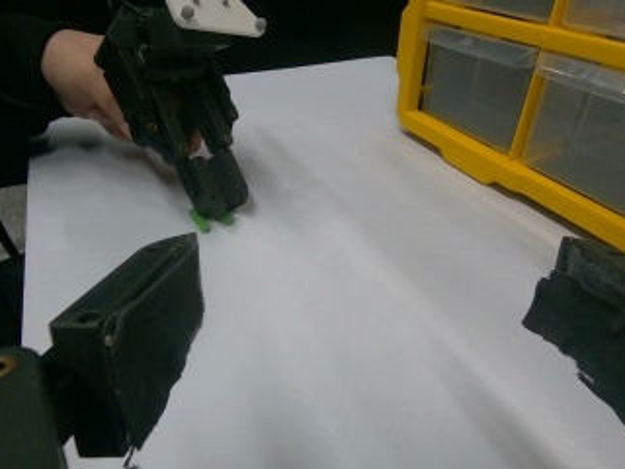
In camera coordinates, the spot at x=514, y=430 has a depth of 173 mm.
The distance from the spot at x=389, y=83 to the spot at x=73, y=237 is 424 mm.
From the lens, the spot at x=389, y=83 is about 555 mm away.
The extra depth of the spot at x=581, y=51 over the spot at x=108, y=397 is 182 mm.
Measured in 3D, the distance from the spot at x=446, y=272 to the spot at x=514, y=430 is 100 mm.
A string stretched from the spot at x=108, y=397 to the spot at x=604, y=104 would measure 299 mm.
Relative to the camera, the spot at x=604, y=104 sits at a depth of 251 mm.
